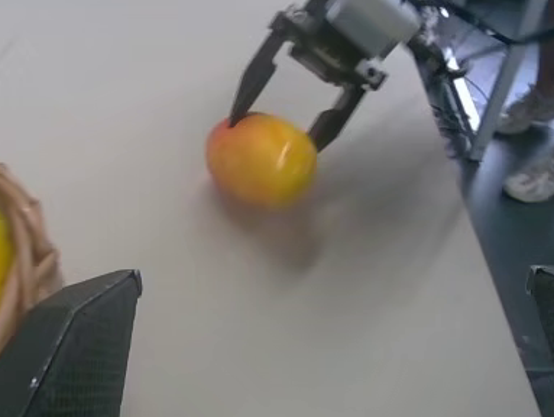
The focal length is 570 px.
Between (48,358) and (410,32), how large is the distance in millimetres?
286

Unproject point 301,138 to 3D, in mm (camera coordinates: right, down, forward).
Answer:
(15, -42, 352)

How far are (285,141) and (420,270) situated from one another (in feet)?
0.373

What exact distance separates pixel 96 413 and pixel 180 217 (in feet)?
0.988

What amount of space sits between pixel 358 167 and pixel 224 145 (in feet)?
0.371

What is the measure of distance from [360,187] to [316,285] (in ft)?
0.336

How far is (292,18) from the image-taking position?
1.088 feet

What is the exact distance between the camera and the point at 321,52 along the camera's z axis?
1.090 feet

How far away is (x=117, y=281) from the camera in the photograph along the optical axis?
90 mm

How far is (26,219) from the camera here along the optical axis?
20.5cm

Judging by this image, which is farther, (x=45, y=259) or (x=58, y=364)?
(x=45, y=259)

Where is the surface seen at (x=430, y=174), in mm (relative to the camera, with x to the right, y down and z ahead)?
(113, -25, 426)

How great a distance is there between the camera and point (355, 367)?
293 mm

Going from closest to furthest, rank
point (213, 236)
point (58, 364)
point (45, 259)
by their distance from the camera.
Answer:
1. point (58, 364)
2. point (45, 259)
3. point (213, 236)

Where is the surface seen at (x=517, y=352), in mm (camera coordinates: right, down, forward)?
(131, 79, 308)

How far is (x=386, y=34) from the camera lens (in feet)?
1.017

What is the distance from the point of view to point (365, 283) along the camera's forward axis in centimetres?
33.9

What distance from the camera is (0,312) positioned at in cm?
17.2

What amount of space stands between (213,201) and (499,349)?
0.199 m

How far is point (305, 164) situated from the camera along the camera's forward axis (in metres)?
0.349

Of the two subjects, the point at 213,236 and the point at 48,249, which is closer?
the point at 48,249

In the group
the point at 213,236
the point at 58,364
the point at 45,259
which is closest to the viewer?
the point at 58,364
